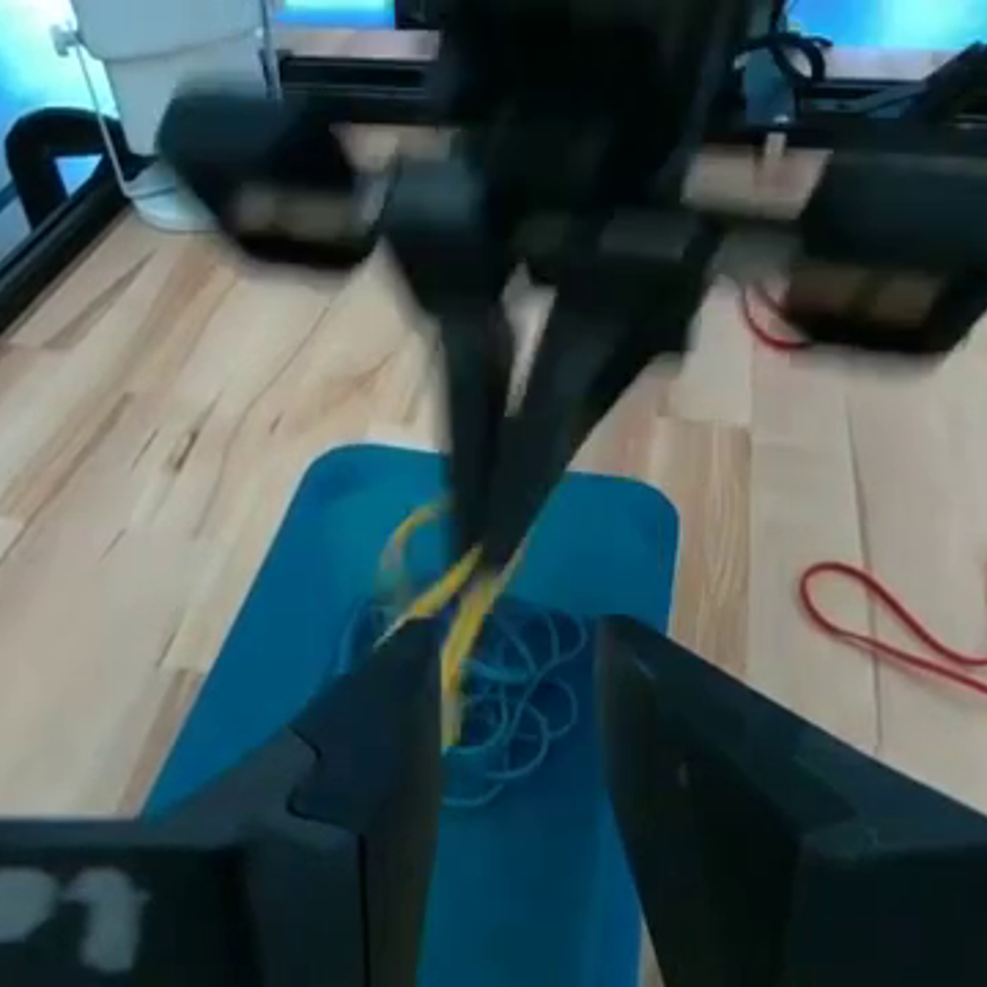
Question: tcp to the bin near (494,716) along the approach axis, how far
No need to be exact.
Answer: 17 cm

Question: Vertically, in the gripper's view, how far is the bin near (494,716) from the jaws' center line? No need to be exact.
Answer: down: 12 cm

